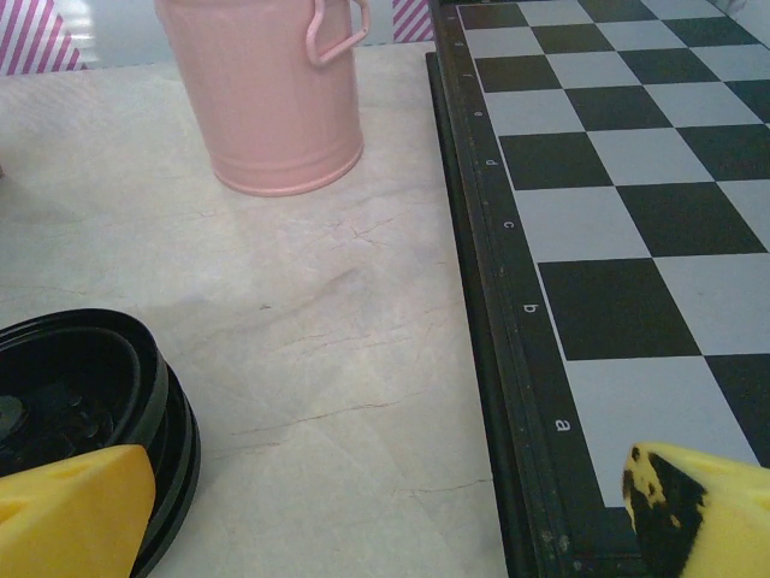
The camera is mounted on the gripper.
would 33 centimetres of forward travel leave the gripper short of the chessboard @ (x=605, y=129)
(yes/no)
No
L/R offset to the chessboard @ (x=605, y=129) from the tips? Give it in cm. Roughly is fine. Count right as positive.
+10
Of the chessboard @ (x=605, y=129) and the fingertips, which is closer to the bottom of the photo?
The fingertips
